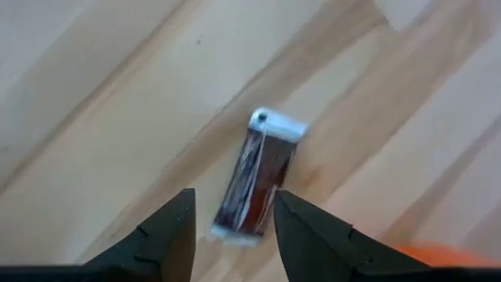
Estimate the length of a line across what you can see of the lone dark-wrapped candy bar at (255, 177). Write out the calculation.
Real size ≈ 7.9 cm
Edge pixels: (229, 241), (282, 114)
Apparent size = √((282 - 229)² + (241 - 114)²) = 138 px
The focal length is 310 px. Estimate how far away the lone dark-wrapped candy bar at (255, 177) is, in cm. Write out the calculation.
Distance from the camera = focal length × real size / apparent size = 310 × 7.9 / 138 = 17.7 cm
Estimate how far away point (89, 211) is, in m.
0.170
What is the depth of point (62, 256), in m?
0.172
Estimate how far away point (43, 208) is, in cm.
16.7
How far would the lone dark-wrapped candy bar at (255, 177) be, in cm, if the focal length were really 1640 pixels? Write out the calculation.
Distance from the camera = focal length × real size / apparent size = 1640 × 7.9 / 138 = 93.9 cm
